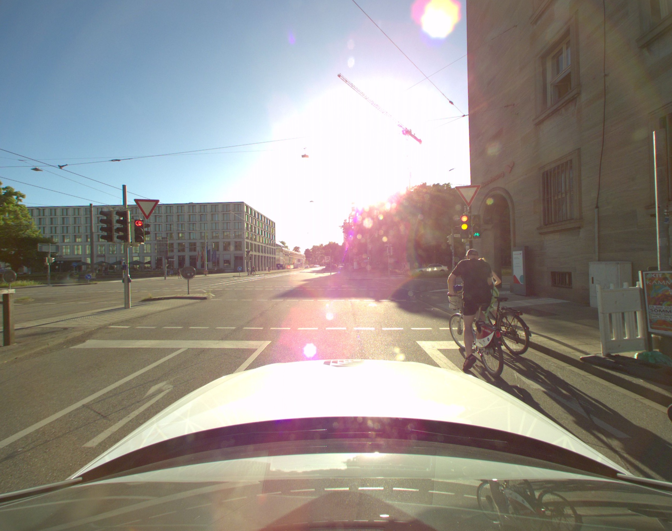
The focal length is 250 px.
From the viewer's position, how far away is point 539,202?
9.45 meters

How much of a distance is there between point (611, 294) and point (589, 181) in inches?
234

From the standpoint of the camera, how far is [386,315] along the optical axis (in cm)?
785

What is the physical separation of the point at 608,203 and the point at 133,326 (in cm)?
1335

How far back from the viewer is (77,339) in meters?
5.53

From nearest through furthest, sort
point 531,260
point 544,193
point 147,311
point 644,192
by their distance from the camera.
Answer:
1. point 644,192
2. point 147,311
3. point 544,193
4. point 531,260

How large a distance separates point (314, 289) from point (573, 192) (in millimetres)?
12846

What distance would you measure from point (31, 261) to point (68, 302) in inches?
1605

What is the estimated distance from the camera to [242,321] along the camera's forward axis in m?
7.12

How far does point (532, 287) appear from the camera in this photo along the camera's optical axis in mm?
9915

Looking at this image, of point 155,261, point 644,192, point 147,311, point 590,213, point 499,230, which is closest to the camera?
point 644,192

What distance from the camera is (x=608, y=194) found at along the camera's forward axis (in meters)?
7.05

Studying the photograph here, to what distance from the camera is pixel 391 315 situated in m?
7.79

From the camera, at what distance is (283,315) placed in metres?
7.87

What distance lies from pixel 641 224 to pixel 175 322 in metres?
12.3

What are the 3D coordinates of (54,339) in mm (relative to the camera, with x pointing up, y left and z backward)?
(-1523, 5870, -5153)

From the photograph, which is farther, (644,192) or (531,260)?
(531,260)

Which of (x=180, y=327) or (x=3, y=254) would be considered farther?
(x=3, y=254)

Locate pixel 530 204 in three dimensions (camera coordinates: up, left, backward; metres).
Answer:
(2.32, -7.50, -9.94)

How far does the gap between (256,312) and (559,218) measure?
11.0m

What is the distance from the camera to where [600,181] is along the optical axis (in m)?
7.22

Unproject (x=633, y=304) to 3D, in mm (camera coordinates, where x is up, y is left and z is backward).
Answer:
(-580, -4316, -3703)

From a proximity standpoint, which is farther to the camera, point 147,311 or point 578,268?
point 147,311
